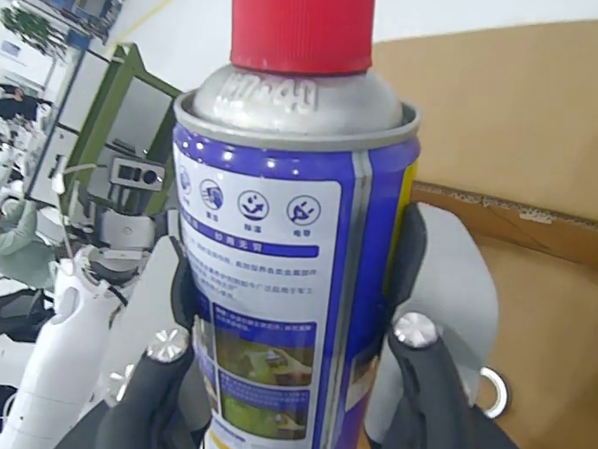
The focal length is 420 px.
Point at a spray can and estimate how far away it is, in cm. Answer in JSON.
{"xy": [298, 151], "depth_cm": 8.6}
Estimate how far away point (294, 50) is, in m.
0.088
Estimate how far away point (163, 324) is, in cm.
9.4
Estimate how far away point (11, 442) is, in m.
0.500
